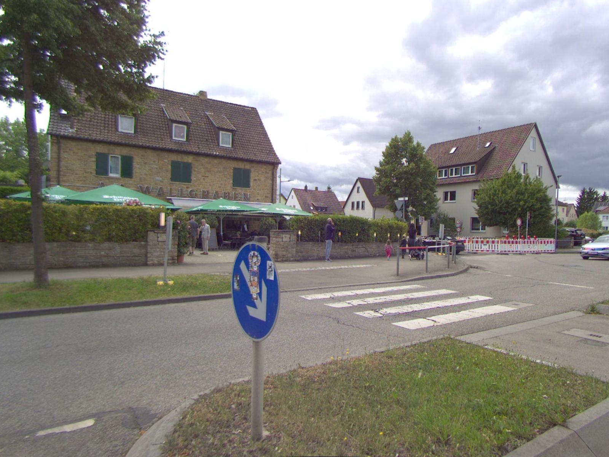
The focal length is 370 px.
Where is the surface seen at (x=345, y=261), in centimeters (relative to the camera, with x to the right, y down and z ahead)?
(164, 127, 1477)

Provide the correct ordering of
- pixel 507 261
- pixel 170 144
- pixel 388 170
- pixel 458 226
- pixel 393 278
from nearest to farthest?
1. pixel 393 278
2. pixel 507 261
3. pixel 170 144
4. pixel 458 226
5. pixel 388 170

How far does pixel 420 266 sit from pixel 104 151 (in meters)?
21.3

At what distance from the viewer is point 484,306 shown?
7.30 metres

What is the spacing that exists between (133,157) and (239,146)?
307 inches

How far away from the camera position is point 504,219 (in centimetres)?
3308

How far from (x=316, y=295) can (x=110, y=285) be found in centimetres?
480

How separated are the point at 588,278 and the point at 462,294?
6.03 metres

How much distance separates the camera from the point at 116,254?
13.1 m

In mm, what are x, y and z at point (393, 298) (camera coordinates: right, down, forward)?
(1934, 1467, 8035)

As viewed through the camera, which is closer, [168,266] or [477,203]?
[168,266]

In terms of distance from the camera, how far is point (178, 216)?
1434cm

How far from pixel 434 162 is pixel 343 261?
114 ft

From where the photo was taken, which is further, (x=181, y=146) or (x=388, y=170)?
(x=388, y=170)

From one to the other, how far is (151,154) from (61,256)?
602 inches

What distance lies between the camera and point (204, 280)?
32.4ft

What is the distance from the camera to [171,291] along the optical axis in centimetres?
842

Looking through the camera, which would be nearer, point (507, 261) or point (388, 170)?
point (507, 261)

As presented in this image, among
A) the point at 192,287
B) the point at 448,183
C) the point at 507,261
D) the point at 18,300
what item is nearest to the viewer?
the point at 18,300

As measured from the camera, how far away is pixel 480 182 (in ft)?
128

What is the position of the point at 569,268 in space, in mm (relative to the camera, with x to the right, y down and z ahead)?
(10635, 1539, 14509)

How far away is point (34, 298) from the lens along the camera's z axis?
7.47 m

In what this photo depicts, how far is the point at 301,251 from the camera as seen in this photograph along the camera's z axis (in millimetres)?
16895
